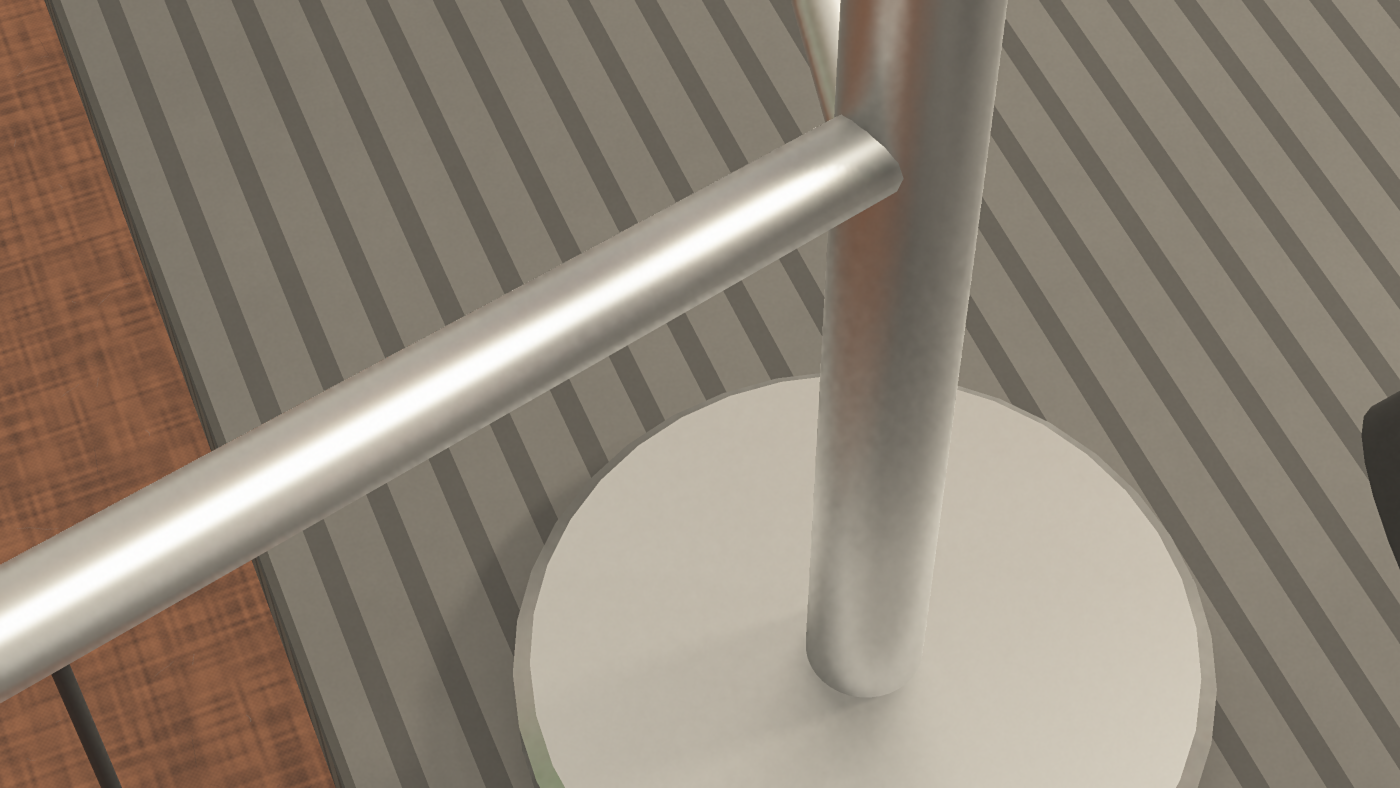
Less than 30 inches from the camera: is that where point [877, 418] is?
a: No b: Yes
b

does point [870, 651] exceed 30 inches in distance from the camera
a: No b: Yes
a

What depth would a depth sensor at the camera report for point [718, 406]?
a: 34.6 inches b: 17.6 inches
b

